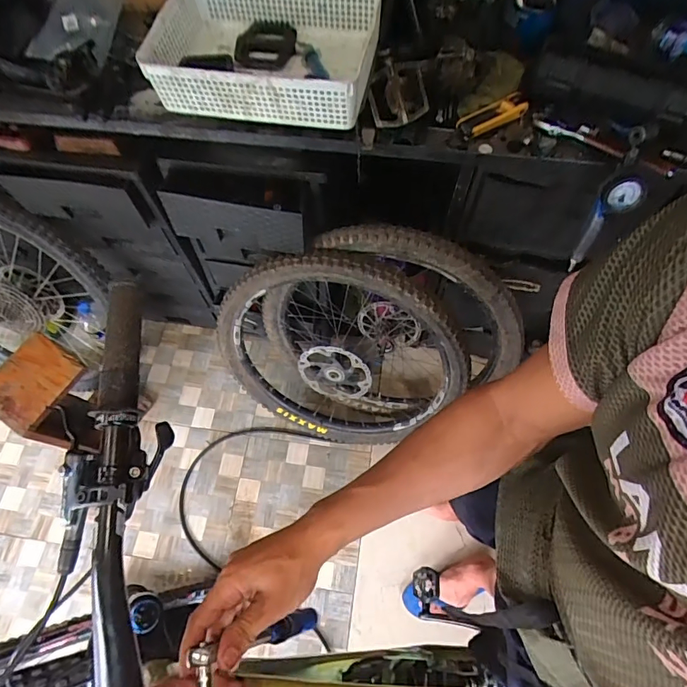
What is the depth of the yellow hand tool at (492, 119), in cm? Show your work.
Edge pixels: (458, 131), (527, 101)
Actual size across the line of sight ≈ 13.5 cm
Size in the image = √((527 − 458)² + (131 − 101)²) = 75 px
Focal length ≈ 440 px
Depth = focal length × actual size ÷ size in the image = 440 × 13.5 ÷ 75 = 79.2 cm
